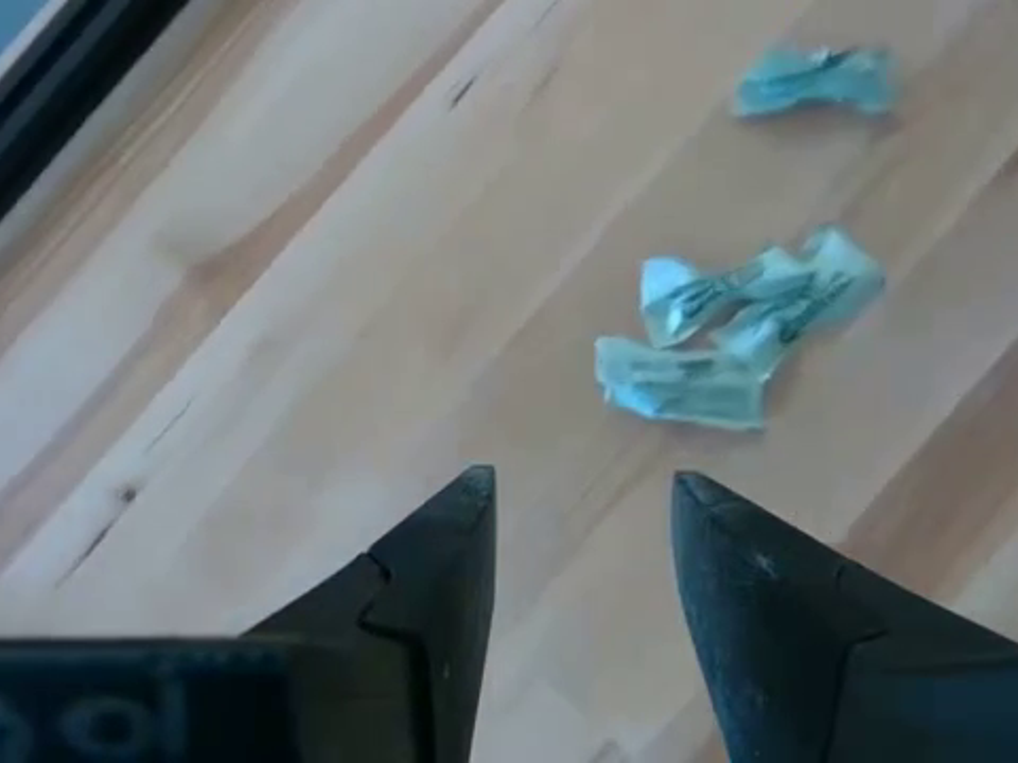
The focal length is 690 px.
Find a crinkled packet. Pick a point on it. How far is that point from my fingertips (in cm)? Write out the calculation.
Where the fingertips would meet: at (594, 508), depth ≈ 11.0 cm
Crinkled packet: at (826, 75), depth ≈ 24.7 cm
Forward = object depth - fingertip depth = 24.7 - 11.0 = 13.7 cm
Right of the fingertips ≈ 9.7 cm
Down from the fingertips ≈ -13.3 cm
Total distance = √(forward² + right² + down²) = √(13.7² + 9.7² + (-13.3)²) = 21.4 cm
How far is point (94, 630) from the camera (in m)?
0.260
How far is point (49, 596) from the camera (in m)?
0.262
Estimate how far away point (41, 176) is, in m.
0.268
